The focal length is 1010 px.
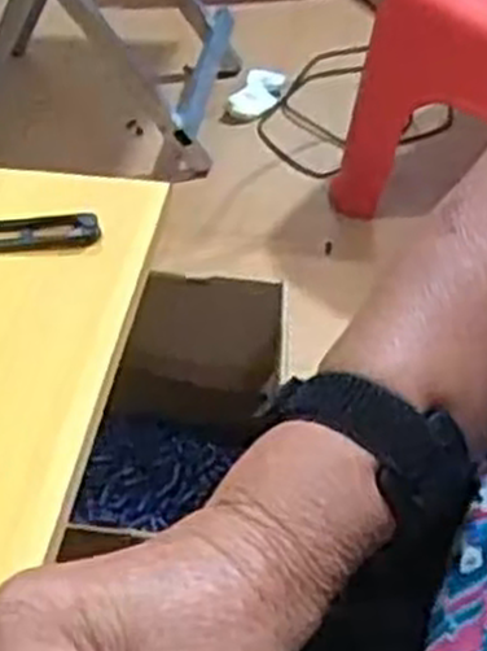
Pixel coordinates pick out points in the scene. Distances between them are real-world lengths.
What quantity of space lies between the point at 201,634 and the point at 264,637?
0.067 feet

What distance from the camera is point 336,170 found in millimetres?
1323

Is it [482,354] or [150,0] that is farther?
[150,0]

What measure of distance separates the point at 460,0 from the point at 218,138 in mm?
358

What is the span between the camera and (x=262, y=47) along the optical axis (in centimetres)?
163.3

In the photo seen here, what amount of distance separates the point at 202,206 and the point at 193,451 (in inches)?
15.38

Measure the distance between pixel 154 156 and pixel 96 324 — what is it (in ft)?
2.843

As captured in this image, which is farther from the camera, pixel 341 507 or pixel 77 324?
pixel 77 324

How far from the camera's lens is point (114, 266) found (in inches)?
20.50

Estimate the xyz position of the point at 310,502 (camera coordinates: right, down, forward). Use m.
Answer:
(0.019, 0.052, 0.306)

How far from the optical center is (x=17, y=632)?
264 millimetres

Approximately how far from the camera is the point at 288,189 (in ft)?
4.321

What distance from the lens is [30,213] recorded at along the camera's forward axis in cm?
54.3

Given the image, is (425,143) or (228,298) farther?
(425,143)

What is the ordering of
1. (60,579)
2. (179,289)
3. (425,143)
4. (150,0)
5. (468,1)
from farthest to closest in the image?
(150,0) → (425,143) → (468,1) → (179,289) → (60,579)

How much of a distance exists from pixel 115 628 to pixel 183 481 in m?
0.736

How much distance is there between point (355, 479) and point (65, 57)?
4.161ft

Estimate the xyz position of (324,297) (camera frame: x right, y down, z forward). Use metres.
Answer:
(0.091, -0.032, 1.172)

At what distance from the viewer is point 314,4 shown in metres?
1.605

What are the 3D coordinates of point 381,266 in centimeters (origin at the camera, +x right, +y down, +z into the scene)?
(16.2, -7.1, 122.5)

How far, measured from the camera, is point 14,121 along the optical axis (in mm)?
1353

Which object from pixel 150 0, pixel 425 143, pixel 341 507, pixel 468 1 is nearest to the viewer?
pixel 341 507

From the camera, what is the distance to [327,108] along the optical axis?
145.6 cm
